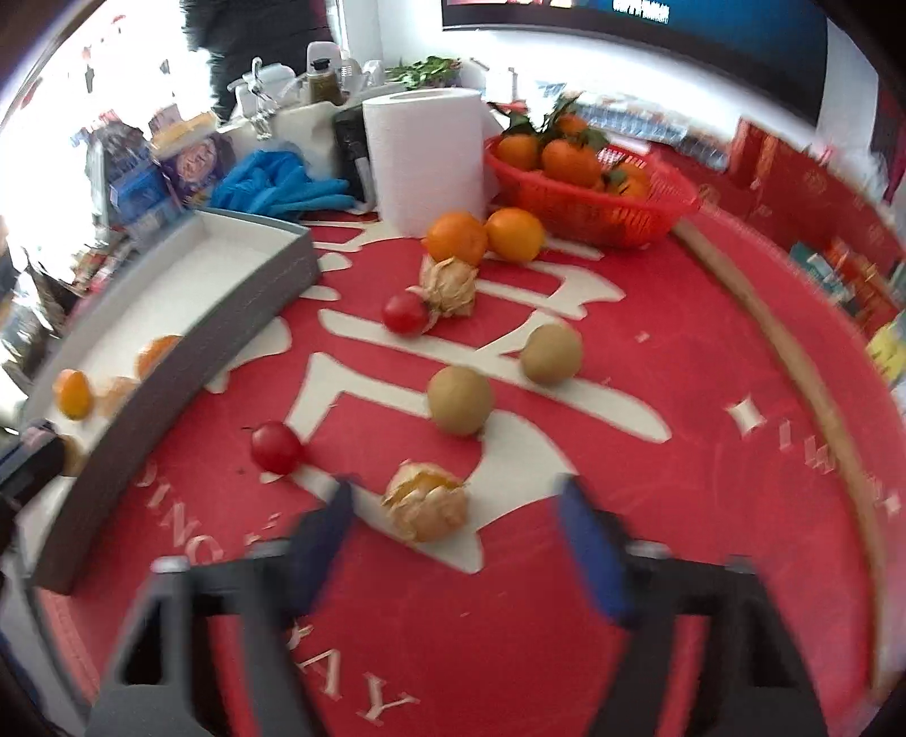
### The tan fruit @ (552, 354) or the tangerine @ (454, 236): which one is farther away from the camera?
the tangerine

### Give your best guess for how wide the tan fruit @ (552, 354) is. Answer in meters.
0.026 metres

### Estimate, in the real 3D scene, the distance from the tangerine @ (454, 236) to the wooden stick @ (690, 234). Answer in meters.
0.206 metres

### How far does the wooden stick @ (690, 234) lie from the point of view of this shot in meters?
0.222 metres

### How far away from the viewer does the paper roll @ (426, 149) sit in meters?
0.174 metres

